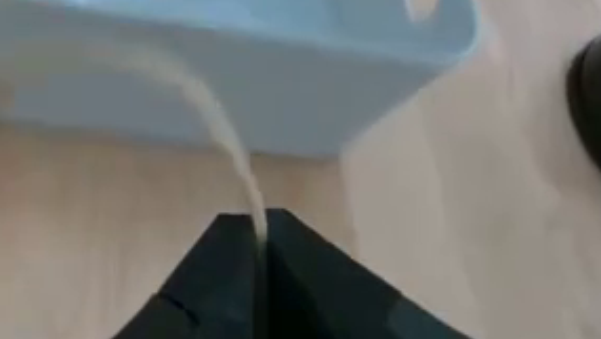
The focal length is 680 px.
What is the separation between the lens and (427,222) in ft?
0.974

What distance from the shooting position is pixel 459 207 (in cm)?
30.7

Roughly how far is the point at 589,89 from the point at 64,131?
25.4 cm

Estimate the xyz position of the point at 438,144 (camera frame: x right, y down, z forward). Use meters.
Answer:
(0.060, -0.012, 0.319)

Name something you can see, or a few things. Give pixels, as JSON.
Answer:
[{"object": "pale tan rubber band", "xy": [143, 72]}]

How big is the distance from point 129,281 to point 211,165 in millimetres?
58

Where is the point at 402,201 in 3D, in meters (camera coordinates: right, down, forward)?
(0.041, 0.013, 0.297)

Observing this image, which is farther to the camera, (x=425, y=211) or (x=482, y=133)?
(x=482, y=133)

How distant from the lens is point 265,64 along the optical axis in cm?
21.8

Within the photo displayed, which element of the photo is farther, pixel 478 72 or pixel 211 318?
pixel 478 72

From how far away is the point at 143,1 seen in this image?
0.933 ft

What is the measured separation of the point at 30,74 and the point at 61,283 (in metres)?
0.070

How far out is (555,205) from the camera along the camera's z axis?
332 mm

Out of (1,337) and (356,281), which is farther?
(1,337)

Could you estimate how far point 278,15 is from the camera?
1.016 ft

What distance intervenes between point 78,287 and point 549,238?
20.5 cm

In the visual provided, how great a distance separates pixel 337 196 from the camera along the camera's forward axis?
0.284 m

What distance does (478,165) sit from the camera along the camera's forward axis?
32.4 cm
